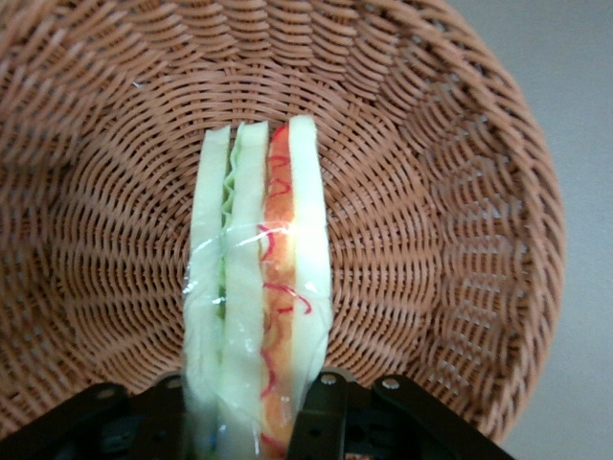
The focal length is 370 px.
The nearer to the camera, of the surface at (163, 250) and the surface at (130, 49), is the surface at (130, 49).
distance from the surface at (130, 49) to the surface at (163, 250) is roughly 10.1 cm
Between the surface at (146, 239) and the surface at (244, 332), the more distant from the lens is the surface at (146, 239).
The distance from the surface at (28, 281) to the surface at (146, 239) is 6.5 cm.
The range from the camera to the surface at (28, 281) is 19.8 cm.
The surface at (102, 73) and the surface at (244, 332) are 14.4 cm apart.
